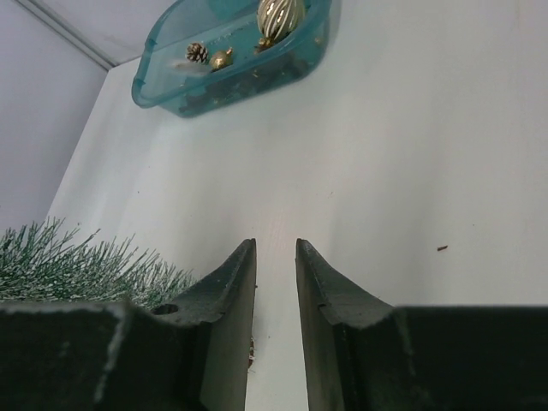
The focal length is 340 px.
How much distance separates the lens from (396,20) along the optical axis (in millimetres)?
448

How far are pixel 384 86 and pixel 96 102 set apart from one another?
745 millimetres

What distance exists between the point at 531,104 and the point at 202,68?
20.97 inches

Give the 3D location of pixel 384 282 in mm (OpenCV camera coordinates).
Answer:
(105, 75, 331)

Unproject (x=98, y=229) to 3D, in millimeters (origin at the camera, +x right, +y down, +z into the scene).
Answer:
(-335, 42, 620)

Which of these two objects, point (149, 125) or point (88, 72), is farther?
point (88, 72)

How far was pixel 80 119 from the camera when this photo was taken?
849 millimetres

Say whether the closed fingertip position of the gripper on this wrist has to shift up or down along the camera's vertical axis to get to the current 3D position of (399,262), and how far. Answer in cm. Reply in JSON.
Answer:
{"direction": "down", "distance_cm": 3.8}

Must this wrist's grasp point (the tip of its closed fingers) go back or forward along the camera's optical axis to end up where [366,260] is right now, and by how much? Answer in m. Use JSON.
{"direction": "forward", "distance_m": 0.198}

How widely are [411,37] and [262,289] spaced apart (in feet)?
1.213

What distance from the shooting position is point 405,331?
0.033 m

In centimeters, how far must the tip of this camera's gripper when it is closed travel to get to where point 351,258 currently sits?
22.6

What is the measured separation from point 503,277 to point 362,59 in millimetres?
321

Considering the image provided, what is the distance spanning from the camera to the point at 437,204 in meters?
0.333

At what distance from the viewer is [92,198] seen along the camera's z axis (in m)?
0.677

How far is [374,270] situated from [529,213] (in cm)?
14.5

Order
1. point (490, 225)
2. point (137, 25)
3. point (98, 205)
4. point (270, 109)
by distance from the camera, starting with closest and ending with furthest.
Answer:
point (490, 225) < point (270, 109) < point (98, 205) < point (137, 25)

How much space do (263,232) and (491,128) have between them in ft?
0.903

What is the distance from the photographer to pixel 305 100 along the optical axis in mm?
478

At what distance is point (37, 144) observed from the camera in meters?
0.773

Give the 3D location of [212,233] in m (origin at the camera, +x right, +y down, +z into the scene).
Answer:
(-0.092, 0.036, 0.472)

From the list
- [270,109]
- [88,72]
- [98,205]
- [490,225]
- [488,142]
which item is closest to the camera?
[490,225]

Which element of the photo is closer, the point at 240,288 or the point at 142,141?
the point at 240,288

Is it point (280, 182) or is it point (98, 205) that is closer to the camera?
point (280, 182)

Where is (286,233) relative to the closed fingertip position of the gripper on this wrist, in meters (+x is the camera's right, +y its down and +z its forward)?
(0.012, 0.015, 0.261)

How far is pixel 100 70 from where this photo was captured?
89.4 centimetres

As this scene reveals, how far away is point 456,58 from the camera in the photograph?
1.252ft
